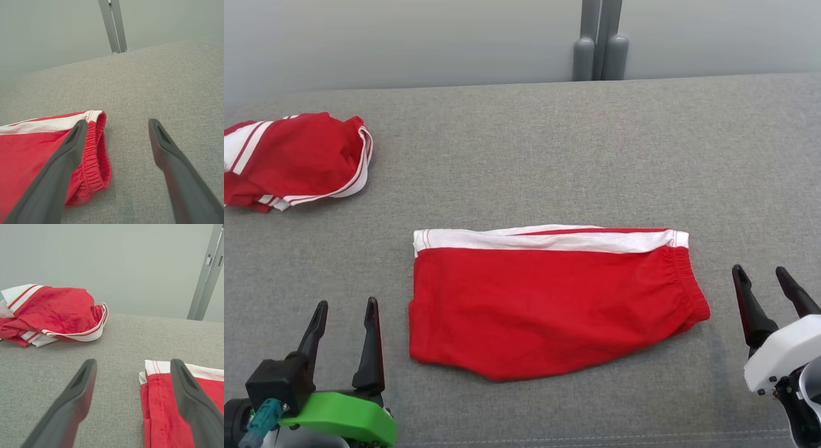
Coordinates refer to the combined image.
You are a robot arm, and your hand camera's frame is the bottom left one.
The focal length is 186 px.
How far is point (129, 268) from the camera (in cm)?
69.0
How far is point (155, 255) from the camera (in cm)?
66.4
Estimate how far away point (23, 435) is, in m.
0.197
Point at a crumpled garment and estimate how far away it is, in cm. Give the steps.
Location: (46, 315)
Edges: (41, 345), (46, 286)
Size in the image = √((46 − 41)² + (345 − 286)²) = 59 px
Actual size ≈ 10.3 cm
Distance from the camera = focal length × actual size / size in the image = 186 × 10.3 / 59 = 32.5 cm
